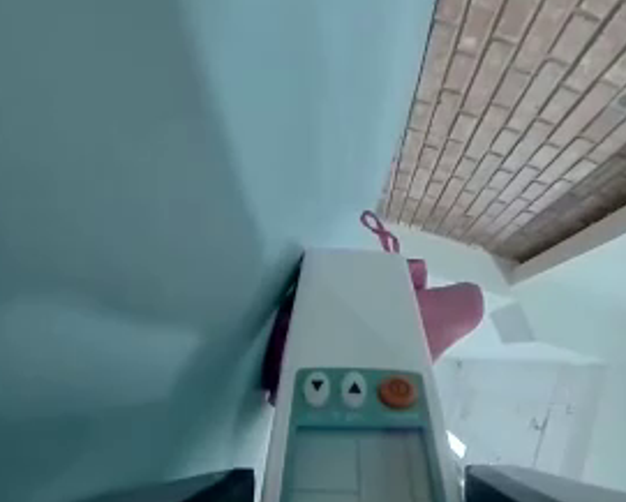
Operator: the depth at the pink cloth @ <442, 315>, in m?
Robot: About 0.189m.
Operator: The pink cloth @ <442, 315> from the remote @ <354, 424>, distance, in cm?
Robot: About 11.6cm.
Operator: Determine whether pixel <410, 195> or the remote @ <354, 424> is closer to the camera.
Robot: The remote @ <354, 424>.
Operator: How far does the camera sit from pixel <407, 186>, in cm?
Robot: About 124.4cm.
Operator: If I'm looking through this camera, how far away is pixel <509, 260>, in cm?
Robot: About 149.1cm.
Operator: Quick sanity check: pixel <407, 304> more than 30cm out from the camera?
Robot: No.
